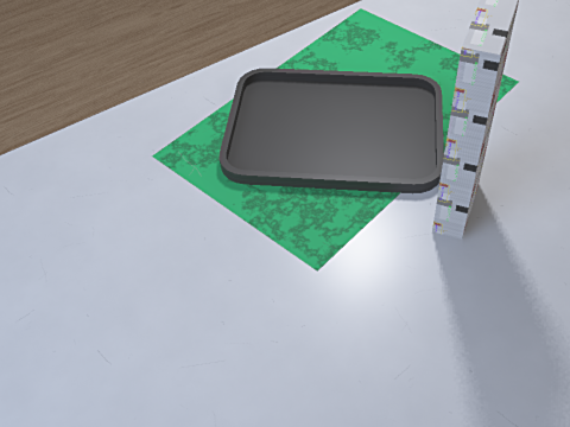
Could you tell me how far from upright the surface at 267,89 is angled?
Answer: Around 90°.
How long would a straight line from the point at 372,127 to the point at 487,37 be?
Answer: Around 265 millimeters.
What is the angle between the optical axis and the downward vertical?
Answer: Around 41°.
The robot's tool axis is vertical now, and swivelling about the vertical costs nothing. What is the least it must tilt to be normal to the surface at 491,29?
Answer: Around 0°.
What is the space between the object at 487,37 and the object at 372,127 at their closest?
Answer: Around 8 millimeters.
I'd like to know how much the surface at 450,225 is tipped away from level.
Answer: Around 90°.
